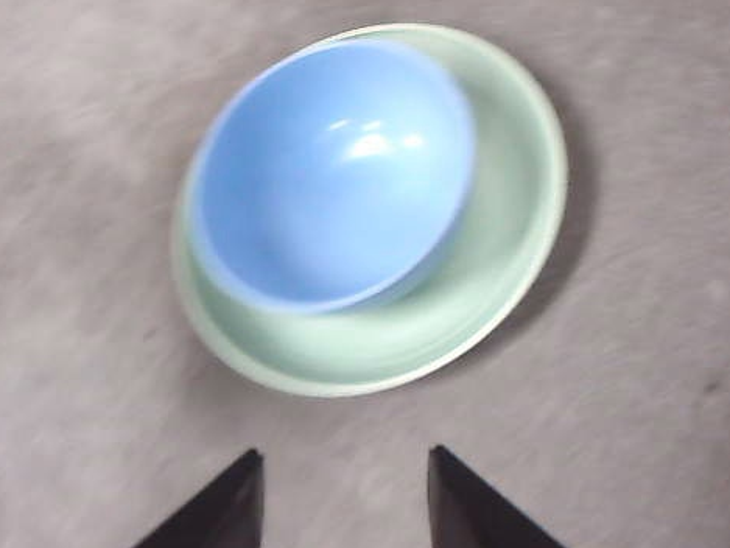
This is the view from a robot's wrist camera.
[request] please estimate depth for the spot at pixel 77,61
Reply in plain English.
[reply] 501 millimeters, roughly.
[request] In terms of distance to the camera, which is greater: the spot at pixel 439,31 or the spot at pixel 645,251? Reply in plain English.
[reply] It would be the spot at pixel 439,31.
[request] What's the distance to the spot at pixel 332,302 from the camera position? Reply in plain English.
[reply] 293 millimeters from the camera.
[request] For this image, determine the depth of the spot at pixel 477,408. Reply in plain English.
[reply] Somewhere near 310 millimeters.
[request] How far off is the spot at pixel 638,389 from whoever took this picture? Reply in plain English.
[reply] 289 millimeters, roughly.
[request] How far does the camera sit from the spot at pixel 156,444? Reply in plain English.
[reply] Somewhere near 363 millimeters.
[request] Give an estimate of the distance between the spot at pixel 477,408 and the spot at pixel 439,31. Reply in plain English.
[reply] About 194 millimeters apart.
